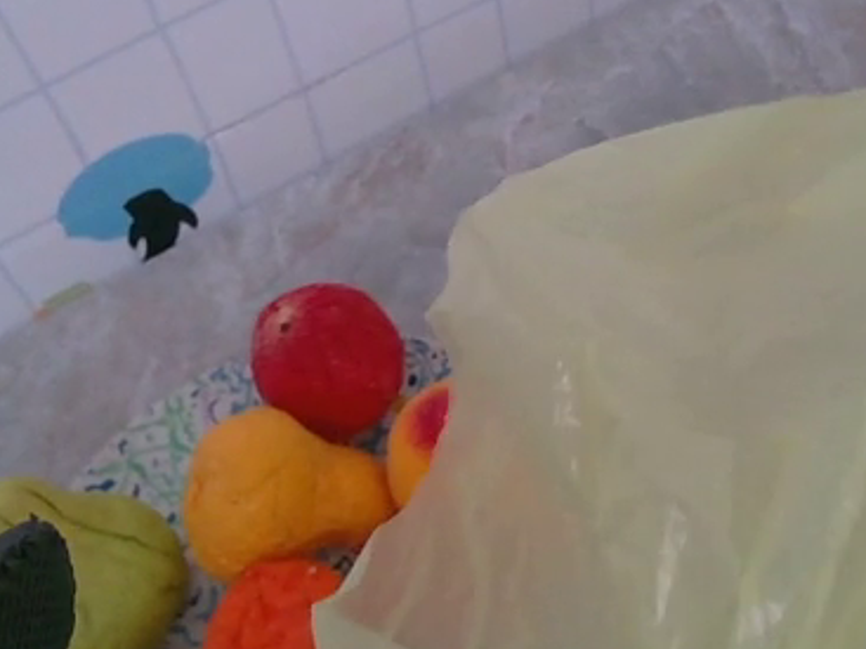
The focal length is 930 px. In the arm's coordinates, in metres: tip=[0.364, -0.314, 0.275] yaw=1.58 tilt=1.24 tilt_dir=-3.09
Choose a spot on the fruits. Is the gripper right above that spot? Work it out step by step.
Fruits: pixel (274, 487)
Going straight down, the gripper lands: below the picture
Error right in the picture: about -0.113 m
Error up in the picture: about 0.129 m
Picture right, in the arm's axes = (cos(yaw), sin(yaw)) = (cos(1.58), sin(1.58)) = (-0.009, 1.000)
Picture up, in the arm's axes = (-sin(yaw), cos(yaw)) = (-1.000, -0.009)
Move = error right * picture right + error up * picture up = -0.113 * (-0.009, 1.000) + 0.129 * (-1.000, -0.009) = (-0.128, -0.114) m
New position = tip + move = (0.364, -0.314) + (-0.128, -0.114) = (0.236, -0.428) m
Length of the move = sqrt((-0.128)^2 + (-0.114)^2) = 0.171 m
Lined up (within 0.02 m)? 0.171 >= 0.02, so no
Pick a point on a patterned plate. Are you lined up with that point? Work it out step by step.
Patterned plate: pixel (156, 440)
Going straight down, the gripper lands: below the picture
Error right in the picture: about -0.198 m
Error up in the picture: about 0.190 m
Picture right, in the arm's axes = (cos(yaw), sin(yaw)) = (cos(1.58), sin(1.58)) = (-0.009, 1.000)
Picture up, in the arm's axes = (-sin(yaw), cos(yaw)) = (-1.000, -0.009)
Move = error right * picture right + error up * picture up = -0.198 * (-0.009, 1.000) + 0.190 * (-1.000, -0.009) = (-0.188, -0.200) m
New position = tip + move = (0.364, -0.314) + (-0.188, -0.200) = (0.176, -0.514) m
Length of the move = sqrt((-0.188)^2 + (-0.200)^2) = 0.274 m
Lined up (within 0.02 m)? 0.274 >= 0.02, so no
